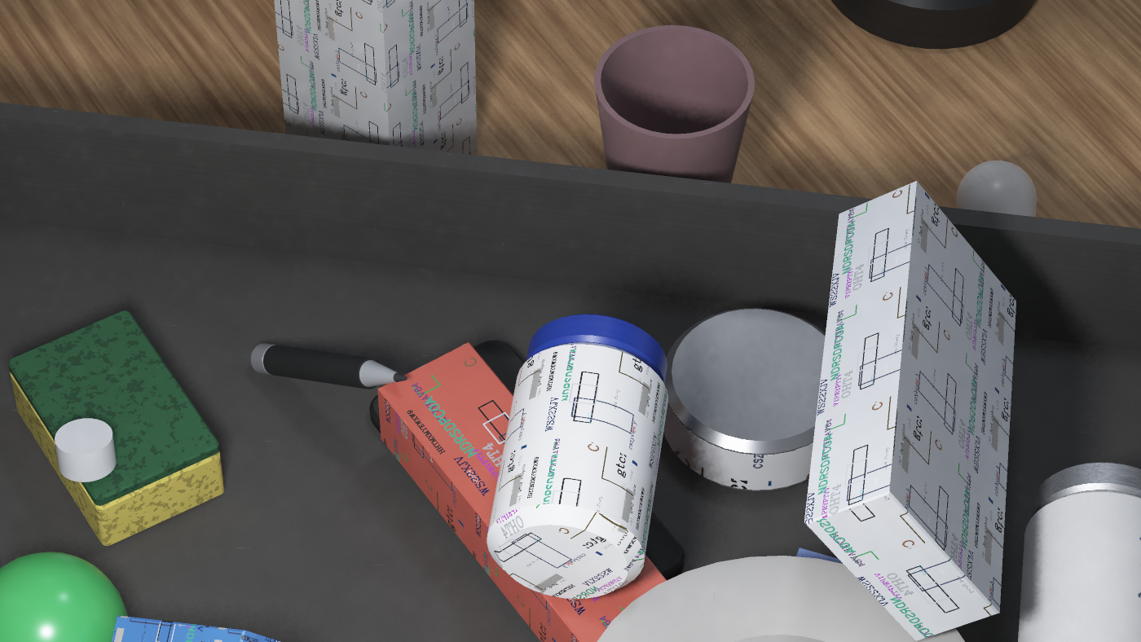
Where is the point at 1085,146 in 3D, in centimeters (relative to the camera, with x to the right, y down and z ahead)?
(25.5, -8.6, 154.9)

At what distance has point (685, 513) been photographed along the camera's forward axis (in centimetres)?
139.4

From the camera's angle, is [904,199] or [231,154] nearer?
[904,199]

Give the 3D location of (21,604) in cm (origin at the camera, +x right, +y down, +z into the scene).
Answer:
(-22.3, 11.5, 127.1)

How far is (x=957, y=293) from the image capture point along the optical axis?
133.3 centimetres

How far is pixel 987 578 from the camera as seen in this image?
126.0cm

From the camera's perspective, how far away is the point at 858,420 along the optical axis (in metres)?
1.256

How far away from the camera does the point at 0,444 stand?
1417 millimetres

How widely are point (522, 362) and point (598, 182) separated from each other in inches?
3.57

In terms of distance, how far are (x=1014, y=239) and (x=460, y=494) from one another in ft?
0.921

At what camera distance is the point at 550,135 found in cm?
155.0

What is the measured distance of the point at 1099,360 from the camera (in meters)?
1.455

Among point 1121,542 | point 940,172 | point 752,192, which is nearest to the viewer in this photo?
point 1121,542

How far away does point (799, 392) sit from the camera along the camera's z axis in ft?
4.578

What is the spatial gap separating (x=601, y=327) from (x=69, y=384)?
250 millimetres

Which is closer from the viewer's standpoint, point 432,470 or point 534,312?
point 432,470

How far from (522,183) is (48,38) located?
30.2 cm
